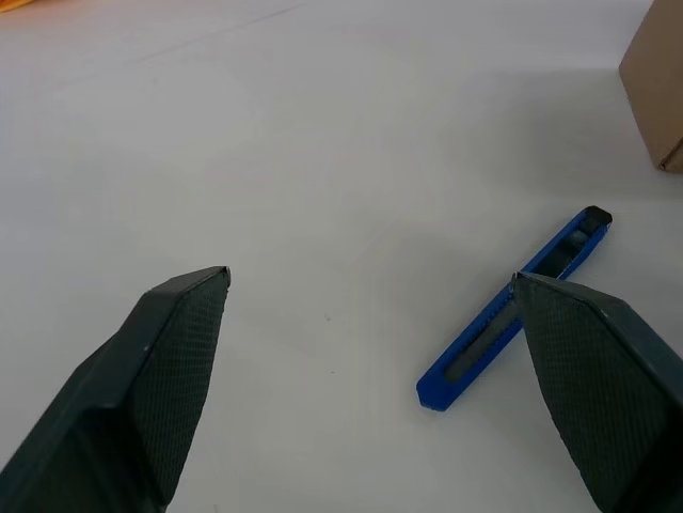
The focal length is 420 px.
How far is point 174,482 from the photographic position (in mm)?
71

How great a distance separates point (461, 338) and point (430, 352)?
1.4 centimetres

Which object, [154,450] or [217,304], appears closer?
[154,450]

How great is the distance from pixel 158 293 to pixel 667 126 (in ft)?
0.824

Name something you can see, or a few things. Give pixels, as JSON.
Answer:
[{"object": "cutter", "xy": [512, 314]}]

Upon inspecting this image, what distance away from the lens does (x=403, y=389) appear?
16.1 centimetres

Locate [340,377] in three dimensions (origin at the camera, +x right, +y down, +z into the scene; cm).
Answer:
(0.0, 4.6, 16.3)

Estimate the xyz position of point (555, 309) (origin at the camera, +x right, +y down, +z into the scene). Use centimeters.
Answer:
(4.3, 1.0, 8.3)

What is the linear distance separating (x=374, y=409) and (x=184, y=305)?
0.338 feet

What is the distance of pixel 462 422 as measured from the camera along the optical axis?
0.148m

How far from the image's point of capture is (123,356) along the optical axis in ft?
0.201

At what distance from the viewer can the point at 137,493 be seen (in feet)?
0.207

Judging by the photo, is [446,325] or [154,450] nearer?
[154,450]

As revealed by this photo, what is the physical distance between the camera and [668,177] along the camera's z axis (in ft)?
0.712

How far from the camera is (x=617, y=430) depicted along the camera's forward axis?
0.065 m

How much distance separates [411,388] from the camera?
16.1cm
